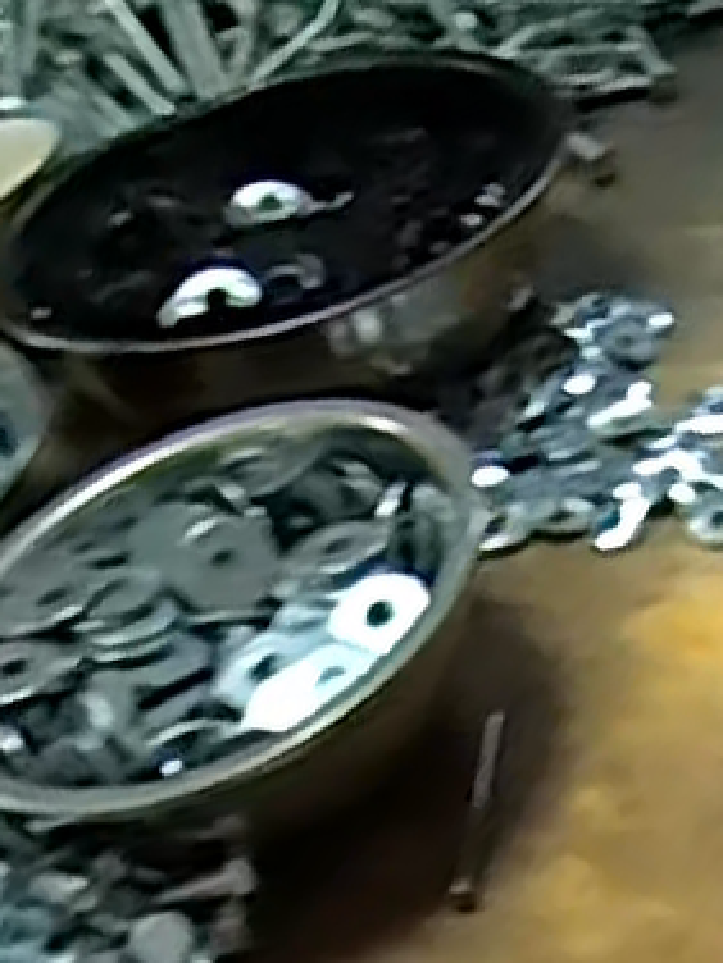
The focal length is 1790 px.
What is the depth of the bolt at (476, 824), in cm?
53.3
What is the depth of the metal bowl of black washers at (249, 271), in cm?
74.2
